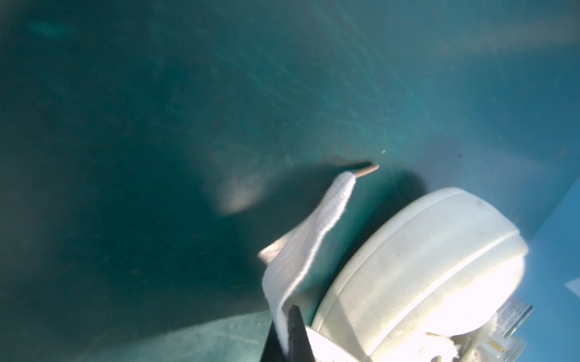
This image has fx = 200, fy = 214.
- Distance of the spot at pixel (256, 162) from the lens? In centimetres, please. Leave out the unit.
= 6
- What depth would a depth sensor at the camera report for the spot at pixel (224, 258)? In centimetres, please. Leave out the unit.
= 7
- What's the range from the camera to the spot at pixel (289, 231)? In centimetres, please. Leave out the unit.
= 8
